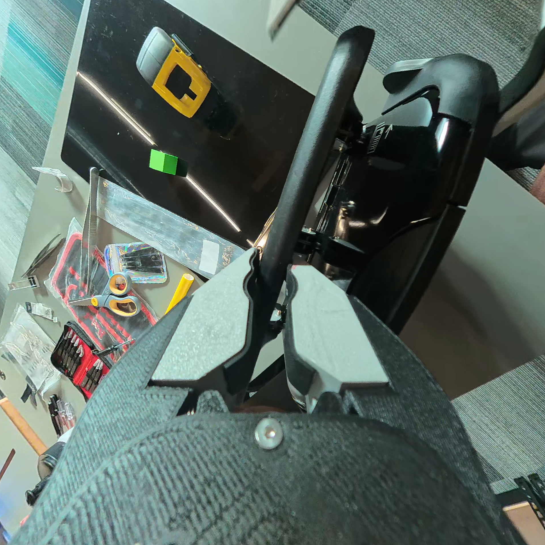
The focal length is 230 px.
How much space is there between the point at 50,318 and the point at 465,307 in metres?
0.810

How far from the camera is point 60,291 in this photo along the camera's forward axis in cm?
51.0

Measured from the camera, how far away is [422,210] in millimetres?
116

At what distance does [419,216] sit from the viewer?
0.117 metres

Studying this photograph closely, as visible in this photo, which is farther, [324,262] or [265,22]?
[265,22]

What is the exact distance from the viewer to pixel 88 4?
1.107 feet

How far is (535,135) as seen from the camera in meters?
0.308

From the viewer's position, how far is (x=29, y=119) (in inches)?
61.39

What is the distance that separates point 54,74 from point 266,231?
81.32 inches

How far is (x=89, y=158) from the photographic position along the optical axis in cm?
40.3

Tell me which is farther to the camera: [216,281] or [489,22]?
[489,22]

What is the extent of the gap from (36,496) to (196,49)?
1.796ft

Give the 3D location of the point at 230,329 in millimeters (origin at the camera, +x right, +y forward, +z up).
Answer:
(-14, 80, -20)

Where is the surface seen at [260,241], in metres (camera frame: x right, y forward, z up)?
(-0.018, 0.324, 0.043)

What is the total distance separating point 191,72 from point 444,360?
440 millimetres

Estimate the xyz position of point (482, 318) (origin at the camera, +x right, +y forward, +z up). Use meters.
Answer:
(0.236, 0.260, -0.052)

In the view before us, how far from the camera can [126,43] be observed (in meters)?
0.330

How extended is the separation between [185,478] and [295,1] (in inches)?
6.70

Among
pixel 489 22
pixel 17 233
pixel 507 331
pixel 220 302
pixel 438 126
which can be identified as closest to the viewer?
pixel 220 302

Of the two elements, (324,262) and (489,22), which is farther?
(489,22)

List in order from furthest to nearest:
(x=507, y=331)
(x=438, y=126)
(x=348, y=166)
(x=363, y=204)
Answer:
(x=507, y=331)
(x=348, y=166)
(x=363, y=204)
(x=438, y=126)

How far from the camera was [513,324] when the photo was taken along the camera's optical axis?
252 mm

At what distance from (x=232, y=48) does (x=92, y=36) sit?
0.244 metres
